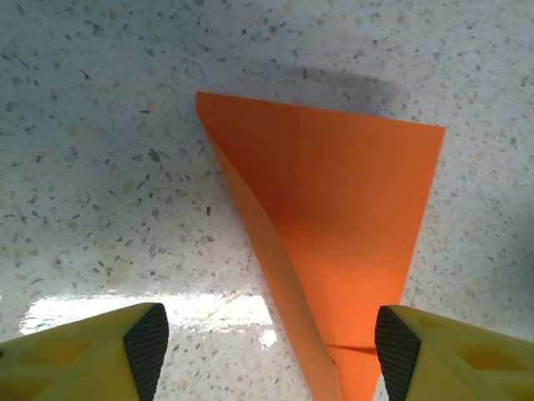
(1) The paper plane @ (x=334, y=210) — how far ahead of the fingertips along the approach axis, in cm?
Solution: 4.3 cm
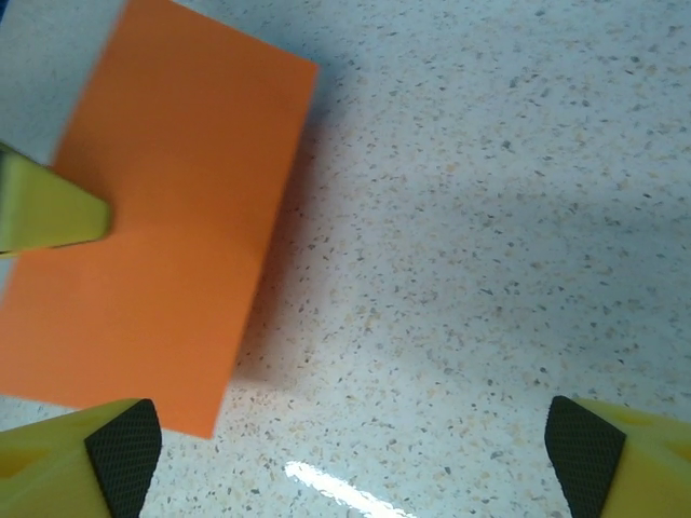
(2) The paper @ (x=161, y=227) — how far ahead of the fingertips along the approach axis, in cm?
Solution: 10.3 cm
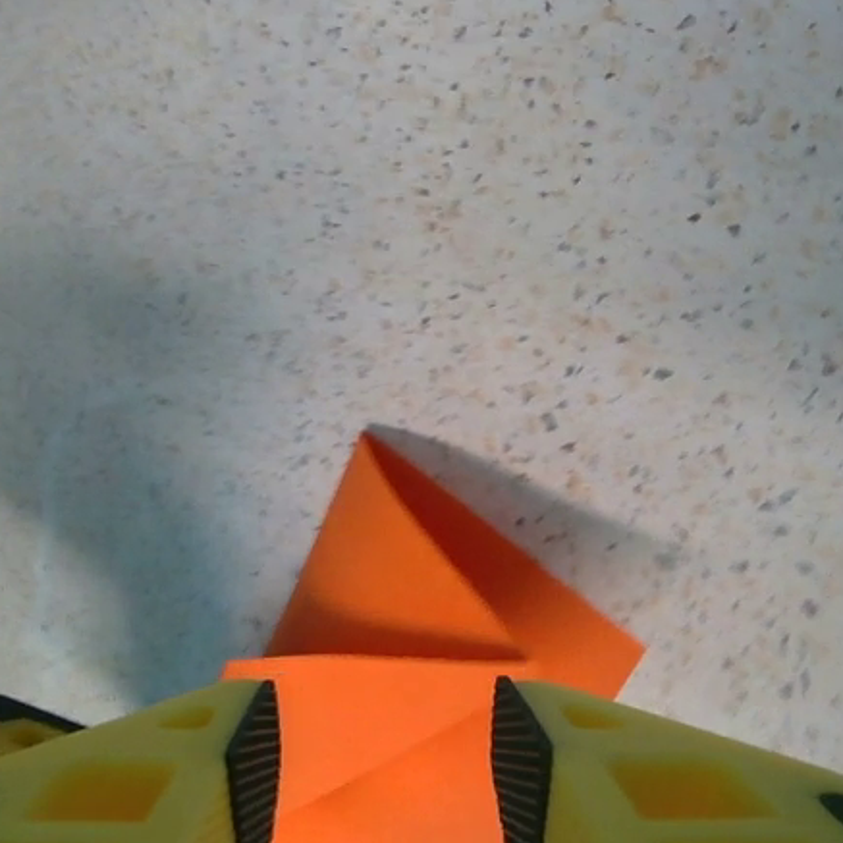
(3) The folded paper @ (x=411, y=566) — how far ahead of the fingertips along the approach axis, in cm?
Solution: 9.2 cm
